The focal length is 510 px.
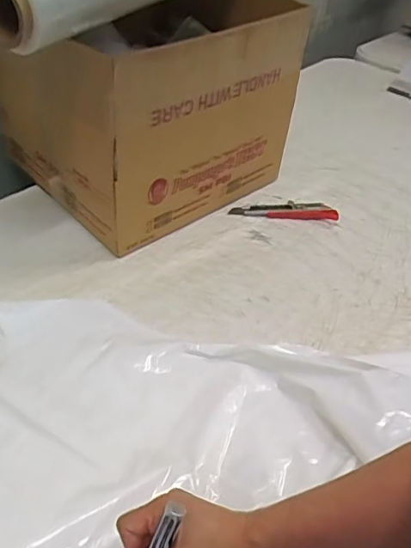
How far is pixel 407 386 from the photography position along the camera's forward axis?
22.57 inches

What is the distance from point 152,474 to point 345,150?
0.743 m

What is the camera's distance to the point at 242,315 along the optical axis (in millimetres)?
676

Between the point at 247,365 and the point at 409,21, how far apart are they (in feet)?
4.127

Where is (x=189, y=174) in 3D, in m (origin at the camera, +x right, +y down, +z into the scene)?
(-0.023, -0.142, 0.724)

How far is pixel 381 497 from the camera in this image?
35.4 centimetres

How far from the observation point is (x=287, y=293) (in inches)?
28.08

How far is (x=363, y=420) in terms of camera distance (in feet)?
1.777

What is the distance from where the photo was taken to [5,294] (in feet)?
2.156

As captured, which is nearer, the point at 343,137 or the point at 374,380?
the point at 374,380

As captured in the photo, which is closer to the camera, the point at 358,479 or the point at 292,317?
the point at 358,479

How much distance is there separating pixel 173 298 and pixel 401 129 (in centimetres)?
69.8

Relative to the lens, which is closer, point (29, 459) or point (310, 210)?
point (29, 459)

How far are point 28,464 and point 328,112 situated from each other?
910 mm

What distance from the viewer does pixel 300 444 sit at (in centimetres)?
54.6

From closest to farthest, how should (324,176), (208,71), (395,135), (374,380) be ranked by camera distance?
1. (374,380)
2. (208,71)
3. (324,176)
4. (395,135)

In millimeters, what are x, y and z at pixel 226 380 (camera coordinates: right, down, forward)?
(24, 123, 595)

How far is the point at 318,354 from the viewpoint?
603 mm

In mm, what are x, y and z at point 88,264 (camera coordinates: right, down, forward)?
(-163, -14, 707)

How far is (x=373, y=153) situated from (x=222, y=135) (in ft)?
1.358

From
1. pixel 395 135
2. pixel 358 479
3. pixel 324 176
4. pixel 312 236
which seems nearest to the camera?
pixel 358 479

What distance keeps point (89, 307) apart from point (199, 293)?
0.492 ft

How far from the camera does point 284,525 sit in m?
0.368
